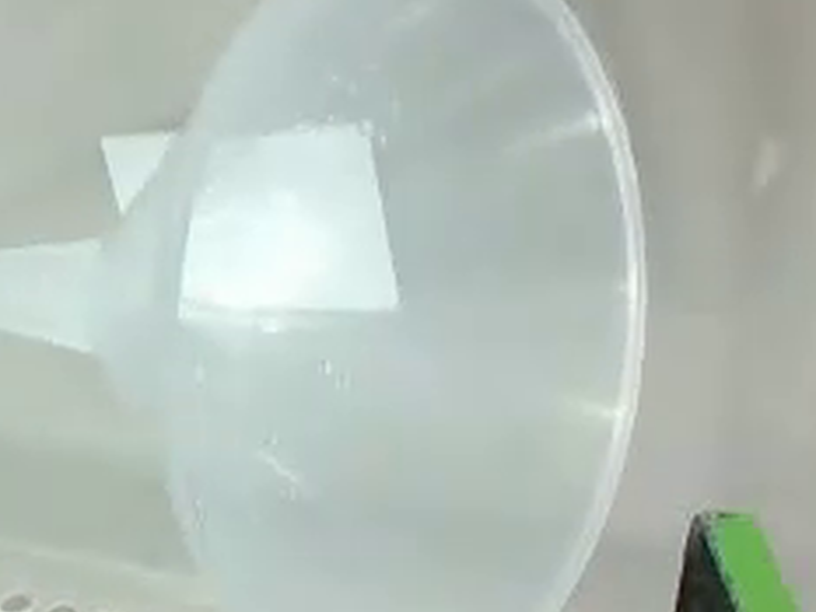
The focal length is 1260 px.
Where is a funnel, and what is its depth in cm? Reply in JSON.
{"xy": [379, 333], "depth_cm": 23.1}
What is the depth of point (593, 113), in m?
0.199
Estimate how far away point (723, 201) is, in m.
0.198
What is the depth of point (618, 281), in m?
0.210
